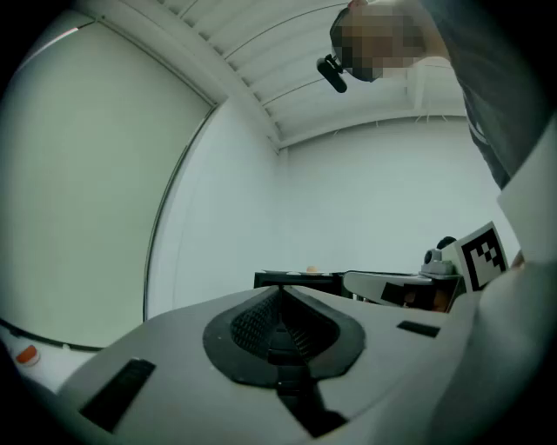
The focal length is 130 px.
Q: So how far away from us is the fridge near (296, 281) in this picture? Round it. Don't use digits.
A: Fifty centimetres
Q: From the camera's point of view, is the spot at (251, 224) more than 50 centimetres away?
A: Yes
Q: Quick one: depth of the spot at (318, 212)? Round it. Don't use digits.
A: One hundred thirty-one centimetres
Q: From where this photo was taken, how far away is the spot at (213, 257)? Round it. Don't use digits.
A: Seventy-six centimetres
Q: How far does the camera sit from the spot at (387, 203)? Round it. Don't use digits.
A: Ninety-nine centimetres
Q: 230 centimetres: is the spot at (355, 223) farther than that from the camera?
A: No
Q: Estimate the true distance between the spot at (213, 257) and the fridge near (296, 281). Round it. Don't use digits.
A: Fifty-five centimetres
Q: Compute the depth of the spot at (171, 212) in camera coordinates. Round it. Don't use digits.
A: Fifty-six centimetres
